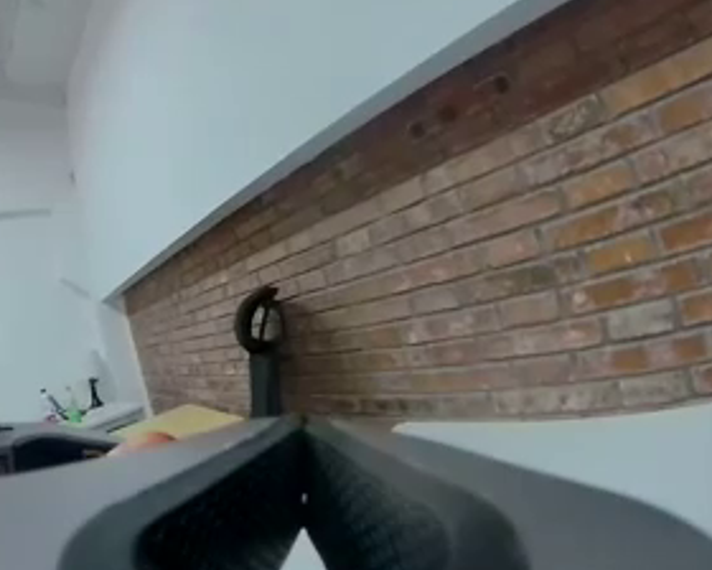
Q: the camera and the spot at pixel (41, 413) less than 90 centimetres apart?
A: no
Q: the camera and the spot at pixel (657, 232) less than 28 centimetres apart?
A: no
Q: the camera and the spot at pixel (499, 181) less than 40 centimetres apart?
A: no
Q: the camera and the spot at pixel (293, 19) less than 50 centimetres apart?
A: no
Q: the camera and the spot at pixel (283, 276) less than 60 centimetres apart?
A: no
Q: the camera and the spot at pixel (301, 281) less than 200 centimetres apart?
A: yes
